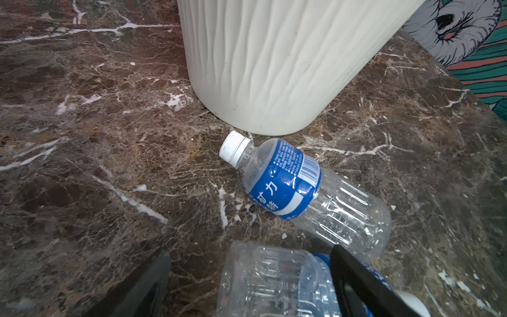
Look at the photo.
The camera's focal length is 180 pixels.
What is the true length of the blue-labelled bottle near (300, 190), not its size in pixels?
16.0 centimeters.
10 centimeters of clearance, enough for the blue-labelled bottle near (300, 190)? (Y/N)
Y.
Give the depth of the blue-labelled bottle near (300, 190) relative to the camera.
14.6 centimeters.
